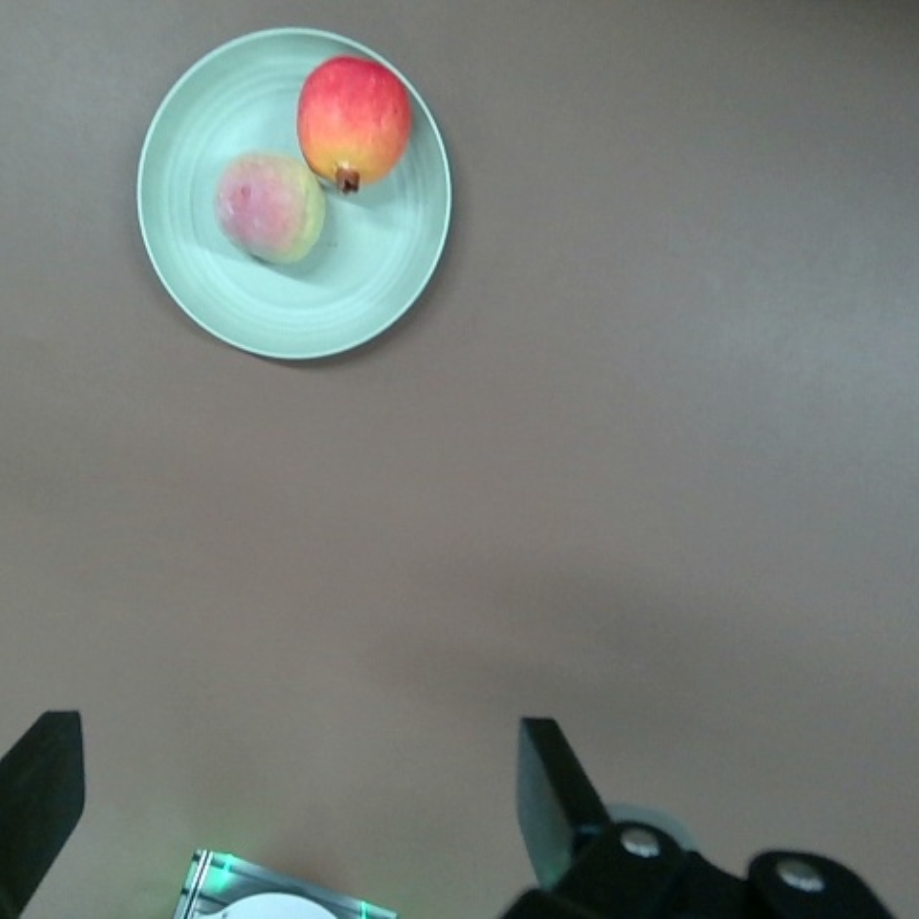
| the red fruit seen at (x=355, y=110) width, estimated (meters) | 0.074 |
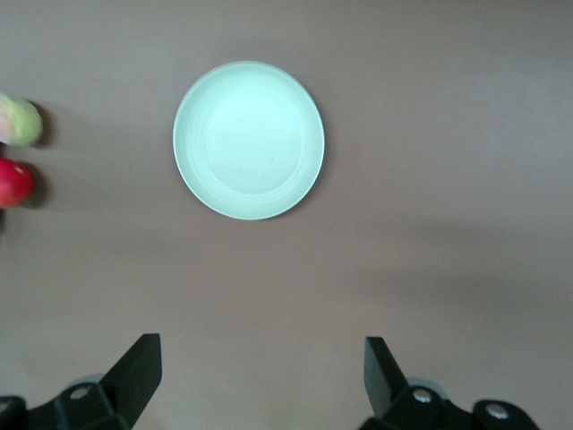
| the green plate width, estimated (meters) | 0.224 |
